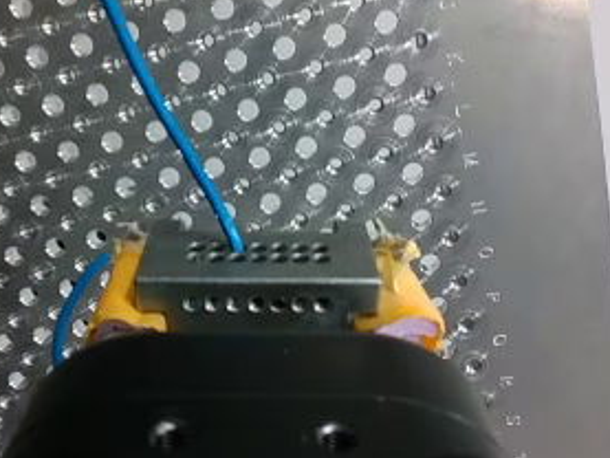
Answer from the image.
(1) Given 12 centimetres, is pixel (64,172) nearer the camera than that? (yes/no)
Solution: no
